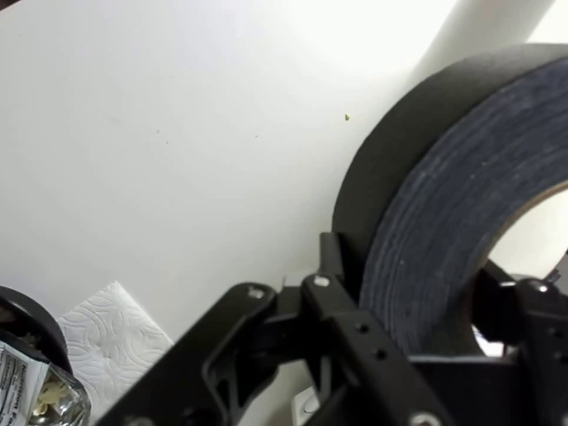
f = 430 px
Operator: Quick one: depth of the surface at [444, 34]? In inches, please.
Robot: 14.3 inches
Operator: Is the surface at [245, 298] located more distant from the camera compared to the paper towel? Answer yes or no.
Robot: no
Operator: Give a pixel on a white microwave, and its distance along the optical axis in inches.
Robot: white microwave not found
